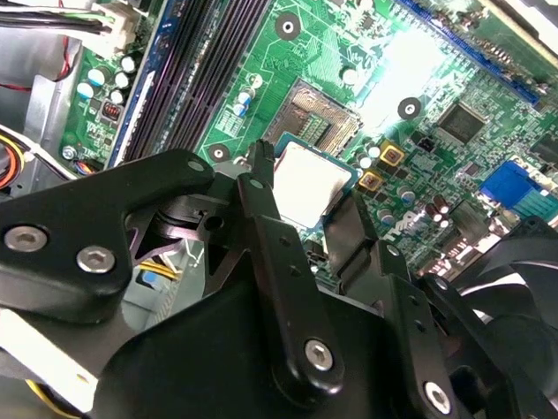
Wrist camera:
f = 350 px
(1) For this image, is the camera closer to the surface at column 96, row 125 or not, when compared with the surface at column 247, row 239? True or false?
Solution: False
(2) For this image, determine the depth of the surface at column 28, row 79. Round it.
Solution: 19 centimetres
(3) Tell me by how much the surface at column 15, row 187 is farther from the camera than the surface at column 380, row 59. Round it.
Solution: 5 centimetres
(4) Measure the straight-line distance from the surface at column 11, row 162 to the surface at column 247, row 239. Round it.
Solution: 16 centimetres
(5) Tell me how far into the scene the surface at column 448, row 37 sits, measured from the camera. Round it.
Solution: 16 centimetres
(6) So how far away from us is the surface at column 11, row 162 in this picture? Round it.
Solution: 17 centimetres
